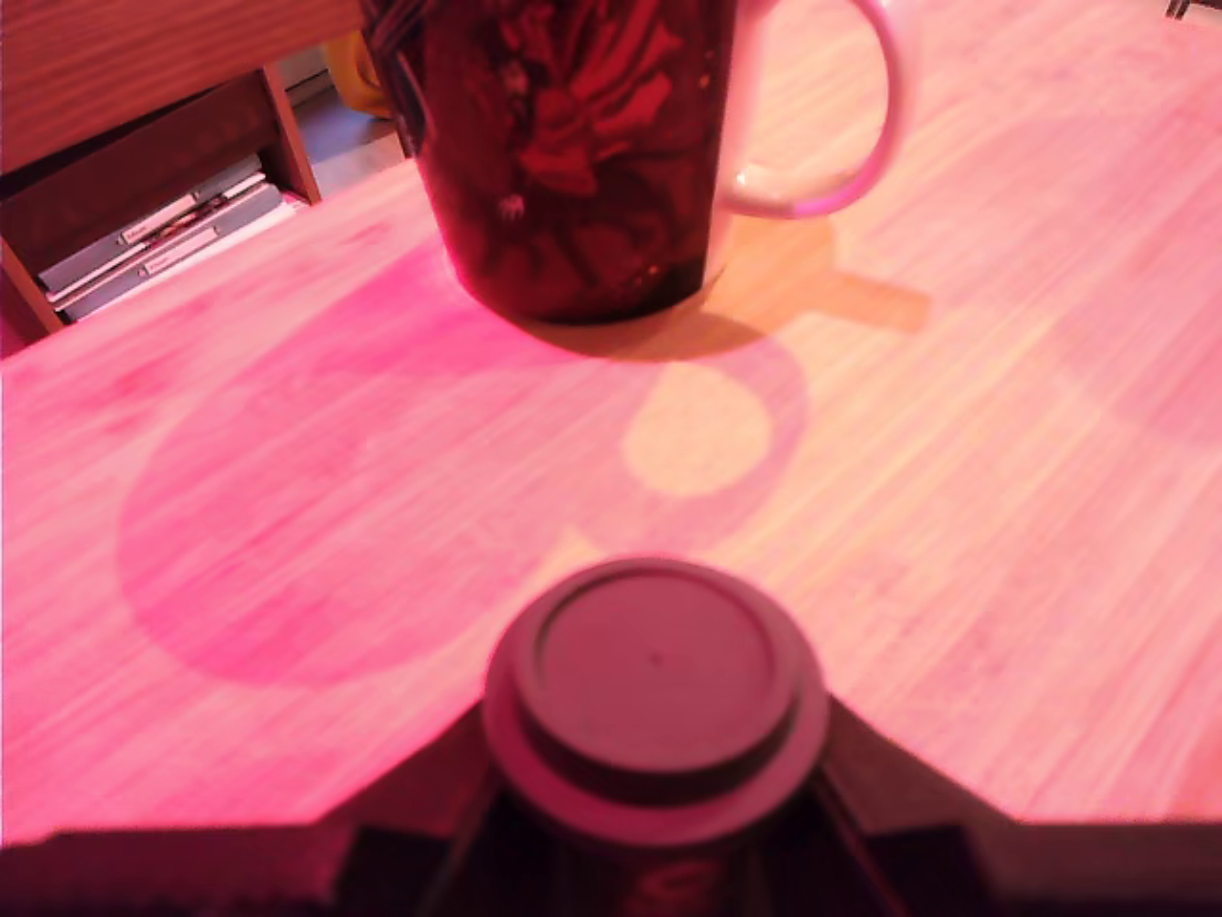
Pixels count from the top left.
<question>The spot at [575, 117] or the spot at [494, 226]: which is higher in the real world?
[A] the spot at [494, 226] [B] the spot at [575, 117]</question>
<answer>B</answer>
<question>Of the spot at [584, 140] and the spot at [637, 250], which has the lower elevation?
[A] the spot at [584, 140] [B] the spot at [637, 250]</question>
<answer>B</answer>
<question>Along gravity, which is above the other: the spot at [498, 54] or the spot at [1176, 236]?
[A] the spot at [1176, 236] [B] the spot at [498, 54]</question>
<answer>B</answer>
